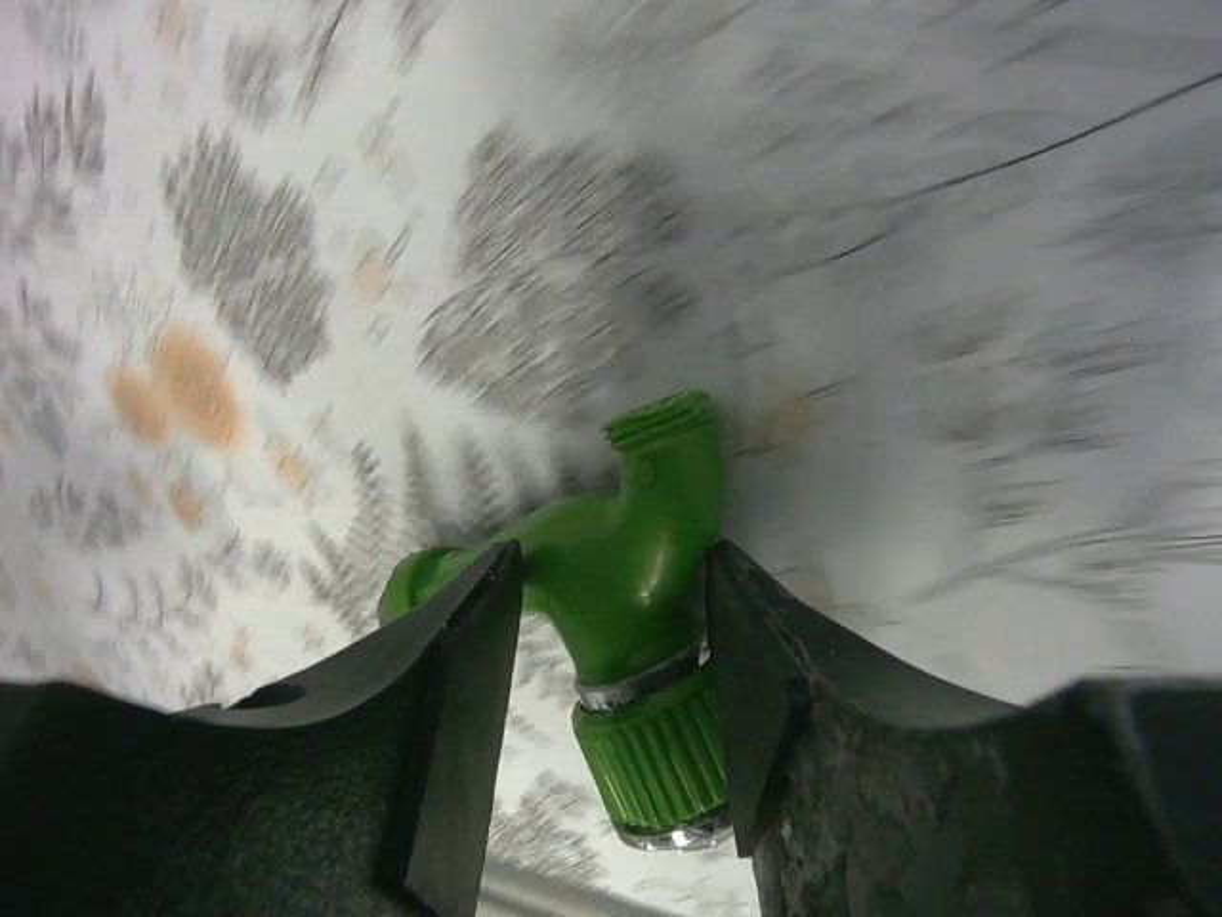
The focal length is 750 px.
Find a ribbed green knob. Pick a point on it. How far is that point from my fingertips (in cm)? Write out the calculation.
Where the fingertips would meet: at (614, 560), depth ≈ 14.9 cm
Ribbed green knob: at (652, 749), depth ≈ 13.6 cm
Ahead = object depth - fingertip depth = 13.6 - 14.9 = -1.3 cm
Right of the fingertips ≈ 0.7 cm
Down from the fingertips ≈ 3.3 cm
Straight-line distance = sqrt(ahead^2 + right^2 + down^2) = sqrt((-1.3)^2 + 0.7^2 + 3.3^2) = 3.6 cm
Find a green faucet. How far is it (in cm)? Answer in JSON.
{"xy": [613, 562], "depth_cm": 13.8}
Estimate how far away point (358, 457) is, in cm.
19.9
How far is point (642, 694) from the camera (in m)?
0.139
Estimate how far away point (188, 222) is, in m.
0.193
